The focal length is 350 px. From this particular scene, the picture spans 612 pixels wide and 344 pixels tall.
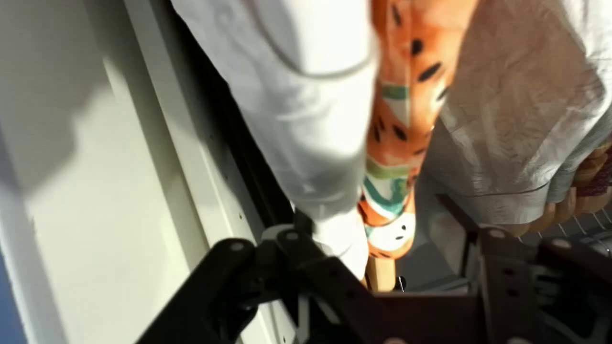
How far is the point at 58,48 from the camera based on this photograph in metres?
0.180

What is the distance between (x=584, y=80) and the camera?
0.301m

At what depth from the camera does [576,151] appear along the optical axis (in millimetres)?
369

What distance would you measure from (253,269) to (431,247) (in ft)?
2.304

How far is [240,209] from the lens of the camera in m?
0.267

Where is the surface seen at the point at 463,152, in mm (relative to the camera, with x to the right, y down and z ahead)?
(217, -31, 493)

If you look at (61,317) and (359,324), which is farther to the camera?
(61,317)

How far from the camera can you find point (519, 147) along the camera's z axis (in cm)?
39.9

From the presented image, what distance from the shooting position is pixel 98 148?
18.3 centimetres

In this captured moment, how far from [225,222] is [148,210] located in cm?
4.8

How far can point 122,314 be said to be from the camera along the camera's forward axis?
0.159m

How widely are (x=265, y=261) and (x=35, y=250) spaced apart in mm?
85

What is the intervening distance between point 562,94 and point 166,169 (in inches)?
13.95

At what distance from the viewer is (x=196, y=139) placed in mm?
238

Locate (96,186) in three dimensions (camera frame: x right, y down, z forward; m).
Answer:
(-0.103, 0.006, 0.171)

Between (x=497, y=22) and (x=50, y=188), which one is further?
(x=497, y=22)

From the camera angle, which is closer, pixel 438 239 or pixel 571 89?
pixel 438 239
